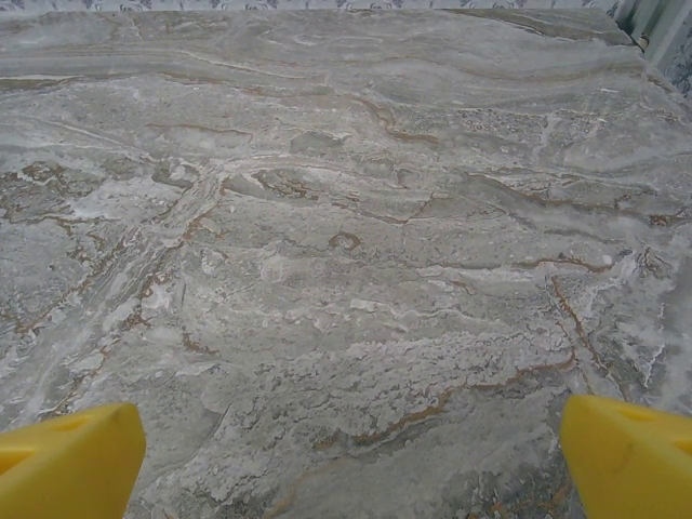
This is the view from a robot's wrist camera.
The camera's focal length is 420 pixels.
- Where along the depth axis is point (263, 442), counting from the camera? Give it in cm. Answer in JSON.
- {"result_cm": 14.8}
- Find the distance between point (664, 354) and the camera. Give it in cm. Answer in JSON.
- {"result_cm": 16.9}
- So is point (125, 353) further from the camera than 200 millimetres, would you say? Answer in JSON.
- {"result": false}
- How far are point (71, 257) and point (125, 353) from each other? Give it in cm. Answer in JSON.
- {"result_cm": 6.3}
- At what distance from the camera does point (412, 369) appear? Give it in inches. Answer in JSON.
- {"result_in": 6.5}
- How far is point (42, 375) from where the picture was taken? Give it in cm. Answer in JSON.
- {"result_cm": 16.2}
